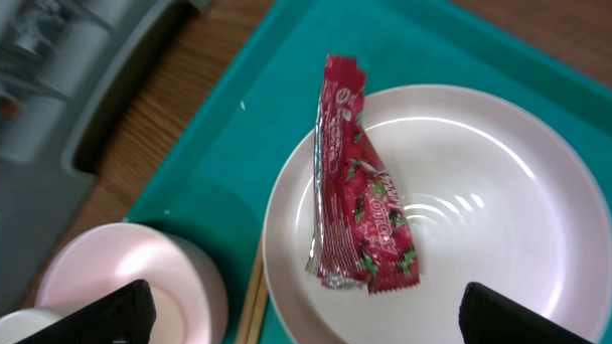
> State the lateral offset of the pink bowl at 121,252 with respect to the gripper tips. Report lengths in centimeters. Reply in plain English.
Seen from the wrist camera, the pink bowl at 121,252 is offset from the fingertips by 12.8 centimetres to the left.
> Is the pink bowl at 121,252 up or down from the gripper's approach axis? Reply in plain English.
For pointing at the pink bowl at 121,252, the required vertical shift in the tool frame is down.
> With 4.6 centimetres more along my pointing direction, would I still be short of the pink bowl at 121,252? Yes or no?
Yes
